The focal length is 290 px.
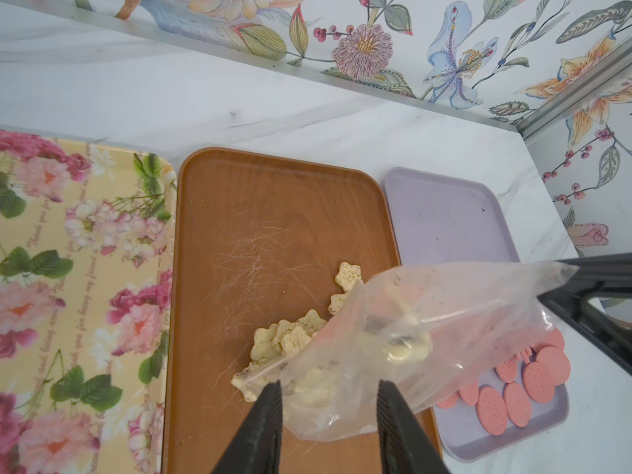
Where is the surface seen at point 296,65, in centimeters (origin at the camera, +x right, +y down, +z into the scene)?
(-2.7, -23.0, 41.6)

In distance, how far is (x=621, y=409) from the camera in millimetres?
395

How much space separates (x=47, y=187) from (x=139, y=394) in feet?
0.513

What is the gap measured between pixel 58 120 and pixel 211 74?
14.7 centimetres

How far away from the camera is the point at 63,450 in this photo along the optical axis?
0.179 meters

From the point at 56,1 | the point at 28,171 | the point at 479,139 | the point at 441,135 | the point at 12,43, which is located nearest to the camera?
the point at 28,171

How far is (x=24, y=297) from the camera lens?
0.197 m

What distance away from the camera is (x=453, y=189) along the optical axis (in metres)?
0.421

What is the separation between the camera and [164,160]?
0.253 meters

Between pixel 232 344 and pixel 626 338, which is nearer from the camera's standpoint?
pixel 626 338

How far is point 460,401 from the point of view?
294mm

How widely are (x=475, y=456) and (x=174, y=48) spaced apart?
0.500m

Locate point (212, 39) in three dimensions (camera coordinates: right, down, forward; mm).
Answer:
(-127, -228, 364)

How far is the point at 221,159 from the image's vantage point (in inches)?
11.29

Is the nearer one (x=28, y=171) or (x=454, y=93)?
(x=28, y=171)

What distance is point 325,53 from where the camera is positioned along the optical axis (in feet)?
1.339

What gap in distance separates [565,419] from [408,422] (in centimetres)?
40.3
